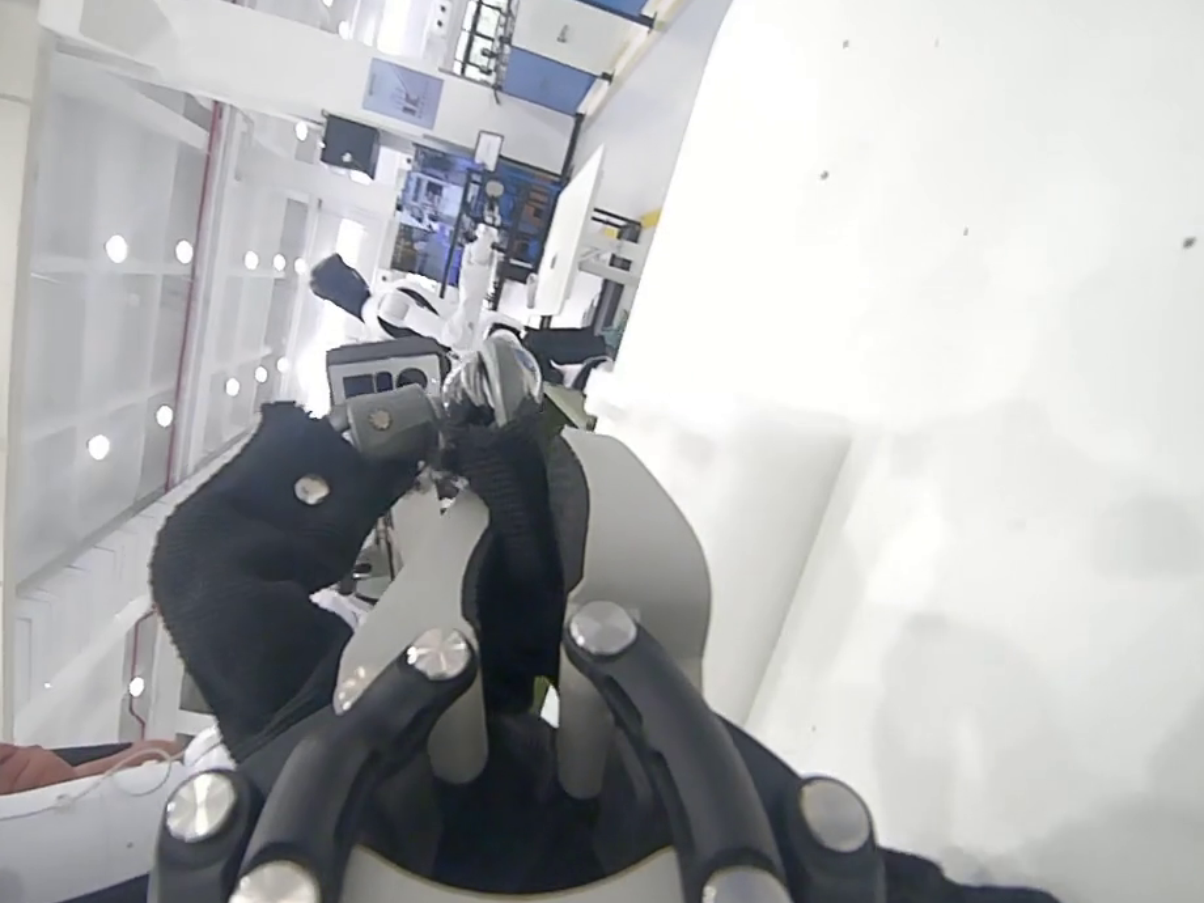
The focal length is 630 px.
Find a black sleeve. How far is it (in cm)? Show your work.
Position in the image: (241, 559)
Endpoints: (209, 704), (320, 420)
Apparent size = sqrt((320 - 209)^2 + (704 - 420)^2) = 305 px
True size: about 5.3 cm
Distance from the camera = focal length * true size / apparent size = 630 * 5.3 / 305 = 10.9 cm
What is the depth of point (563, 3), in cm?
412.9
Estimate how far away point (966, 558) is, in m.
0.185
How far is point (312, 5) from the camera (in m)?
5.582
